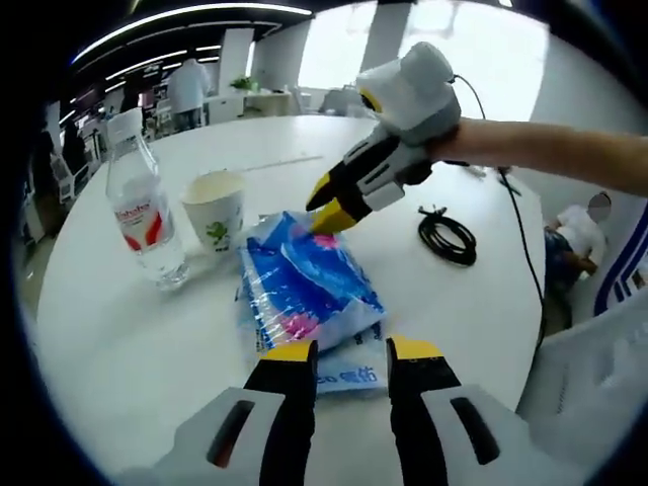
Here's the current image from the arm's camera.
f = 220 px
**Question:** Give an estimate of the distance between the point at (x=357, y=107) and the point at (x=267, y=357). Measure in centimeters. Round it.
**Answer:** 225 centimeters

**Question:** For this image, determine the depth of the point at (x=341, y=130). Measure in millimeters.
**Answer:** 783 millimeters

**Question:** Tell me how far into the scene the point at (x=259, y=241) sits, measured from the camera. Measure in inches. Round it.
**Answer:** 8 inches

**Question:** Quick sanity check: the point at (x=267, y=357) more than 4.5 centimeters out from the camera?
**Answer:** Yes

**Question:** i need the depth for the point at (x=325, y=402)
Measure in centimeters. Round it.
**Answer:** 13 centimeters

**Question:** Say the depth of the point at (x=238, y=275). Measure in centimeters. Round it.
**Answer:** 20 centimeters

